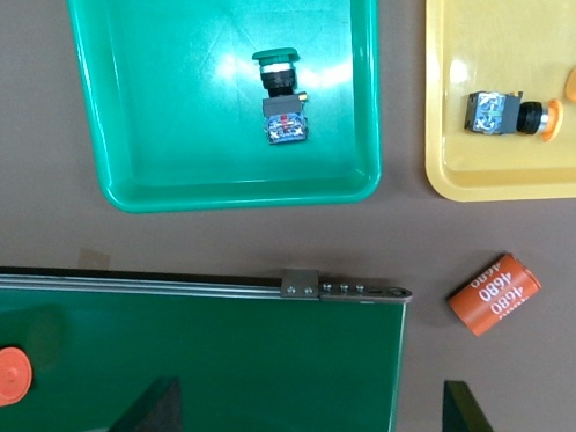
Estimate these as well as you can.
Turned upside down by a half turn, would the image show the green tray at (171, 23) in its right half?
yes
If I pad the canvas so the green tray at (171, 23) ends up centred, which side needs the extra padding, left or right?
left
